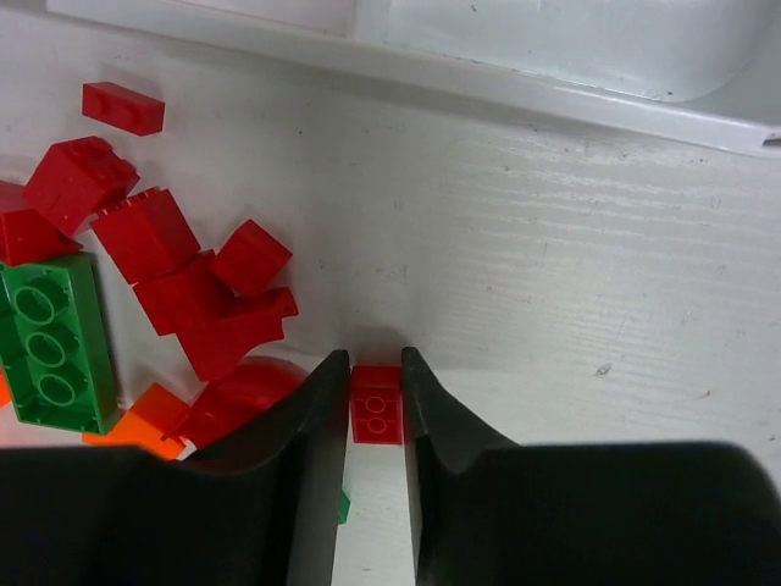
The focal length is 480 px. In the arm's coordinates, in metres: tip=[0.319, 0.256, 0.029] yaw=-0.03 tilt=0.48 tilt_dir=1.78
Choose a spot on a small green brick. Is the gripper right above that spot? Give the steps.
Small green brick: at (55, 359)
Spot straight below the gripper: (376, 358)
Offset right in the picture ≈ -0.104 m
Offset up in the picture ≈ -0.001 m
Picture right, in the arm's axes = (cos(yaw), sin(yaw)) = (cos(-0.03), sin(-0.03)) = (1.000, -0.030)
Picture up, in the arm's axes = (-sin(yaw), cos(yaw)) = (0.030, 1.000)
Move = offset right × picture right + offset up × picture up = -0.104 × (1.000, -0.030) + (-0.001) × (0.030, 1.000) = (-0.104, 0.002) m
Target = tip + move = (0.319, 0.256) + (-0.104, 0.002) = (0.215, 0.258) m
Distance to move = √((-0.104)² + 0.002²) = 0.104 m
Lined up (within 0.02 m)? 0.104 ≥ 0.02, so no
